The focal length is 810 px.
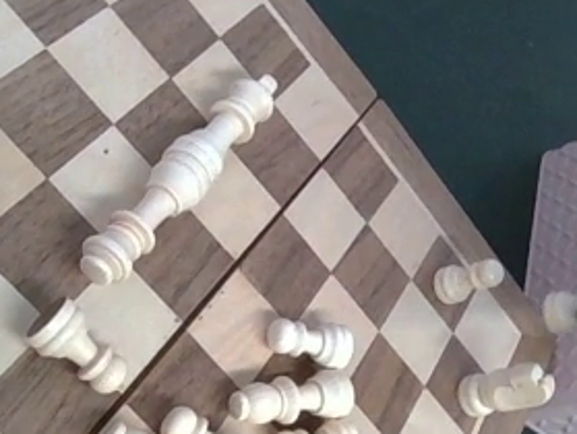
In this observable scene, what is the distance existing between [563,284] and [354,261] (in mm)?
140

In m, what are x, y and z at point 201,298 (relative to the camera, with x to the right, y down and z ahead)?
(-0.027, 0.026, 0.255)

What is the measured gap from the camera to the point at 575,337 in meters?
0.36

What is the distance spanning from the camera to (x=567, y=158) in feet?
1.45

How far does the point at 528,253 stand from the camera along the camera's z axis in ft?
1.39

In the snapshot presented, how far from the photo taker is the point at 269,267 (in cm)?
27.7

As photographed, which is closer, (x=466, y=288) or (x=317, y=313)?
(x=317, y=313)

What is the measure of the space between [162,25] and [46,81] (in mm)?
52

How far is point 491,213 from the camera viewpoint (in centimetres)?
41.2

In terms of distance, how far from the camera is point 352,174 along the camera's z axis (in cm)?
31.8

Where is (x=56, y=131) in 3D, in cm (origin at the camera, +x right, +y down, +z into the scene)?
(-6.8, -2.5, 24.4)

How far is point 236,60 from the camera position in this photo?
11.75 inches

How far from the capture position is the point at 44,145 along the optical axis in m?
0.24

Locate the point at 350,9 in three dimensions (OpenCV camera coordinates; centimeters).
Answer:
(3.0, -9.8, 39.0)

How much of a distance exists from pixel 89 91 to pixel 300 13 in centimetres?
10.8

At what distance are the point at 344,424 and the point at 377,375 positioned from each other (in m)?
0.04

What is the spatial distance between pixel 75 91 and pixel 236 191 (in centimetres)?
6.1

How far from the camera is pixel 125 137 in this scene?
0.26 metres

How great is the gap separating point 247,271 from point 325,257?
37 millimetres

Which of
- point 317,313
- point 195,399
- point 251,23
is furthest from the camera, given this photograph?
point 251,23

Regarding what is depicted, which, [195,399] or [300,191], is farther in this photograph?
[300,191]

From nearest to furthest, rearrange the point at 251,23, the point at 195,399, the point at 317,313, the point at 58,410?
the point at 58,410 < the point at 195,399 < the point at 317,313 < the point at 251,23

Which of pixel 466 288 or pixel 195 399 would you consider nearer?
pixel 195 399
